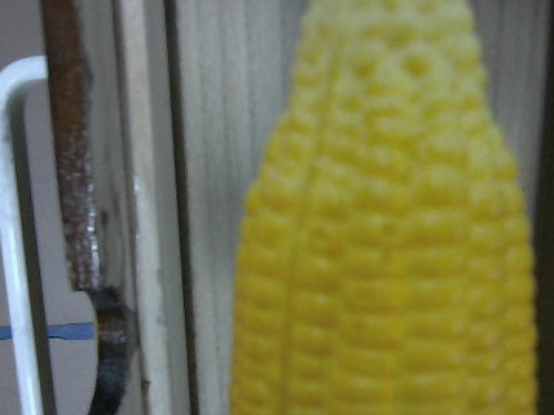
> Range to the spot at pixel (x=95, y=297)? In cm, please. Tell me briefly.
I'd estimate 18.1 centimetres.
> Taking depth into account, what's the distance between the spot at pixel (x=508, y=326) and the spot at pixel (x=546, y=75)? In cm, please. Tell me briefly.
Approximately 15.9 centimetres.
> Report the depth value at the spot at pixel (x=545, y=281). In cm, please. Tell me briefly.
The spot at pixel (x=545, y=281) sits about 22.2 centimetres away.
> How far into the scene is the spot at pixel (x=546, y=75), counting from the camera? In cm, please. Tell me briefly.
Looks like 22.4 centimetres.
